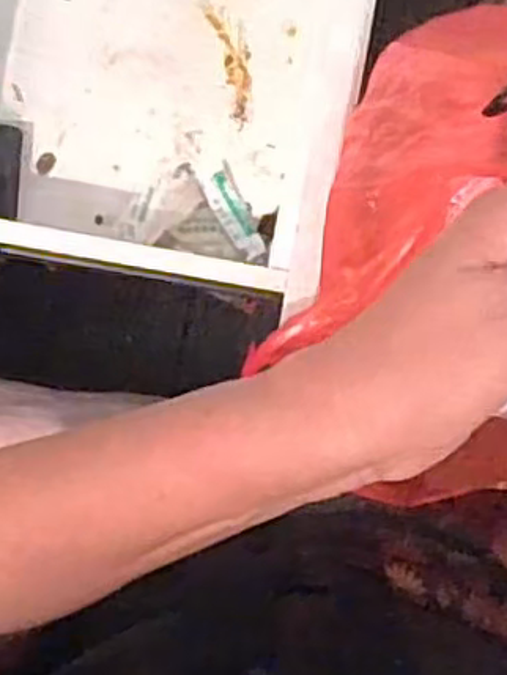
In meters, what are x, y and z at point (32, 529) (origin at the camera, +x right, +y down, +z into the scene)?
(-0.070, 0.062, 0.311)

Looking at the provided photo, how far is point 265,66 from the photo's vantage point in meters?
0.656

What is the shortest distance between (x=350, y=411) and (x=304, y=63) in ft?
1.433

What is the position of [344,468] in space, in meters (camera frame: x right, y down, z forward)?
(0.027, 0.039, 0.274)

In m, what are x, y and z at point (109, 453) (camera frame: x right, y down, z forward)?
(-0.045, 0.037, 0.304)

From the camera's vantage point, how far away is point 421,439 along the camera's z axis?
0.265 m

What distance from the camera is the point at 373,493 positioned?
0.393 meters

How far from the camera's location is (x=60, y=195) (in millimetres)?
670

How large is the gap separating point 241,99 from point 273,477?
1.428ft

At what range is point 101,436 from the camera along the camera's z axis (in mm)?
307

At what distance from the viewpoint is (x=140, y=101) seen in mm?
666

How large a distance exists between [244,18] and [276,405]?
453mm

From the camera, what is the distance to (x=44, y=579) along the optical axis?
0.319 metres

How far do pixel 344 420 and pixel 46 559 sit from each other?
11.4 centimetres

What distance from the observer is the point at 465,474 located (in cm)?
38.7

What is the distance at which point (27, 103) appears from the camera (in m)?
0.672

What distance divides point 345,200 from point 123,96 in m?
0.317
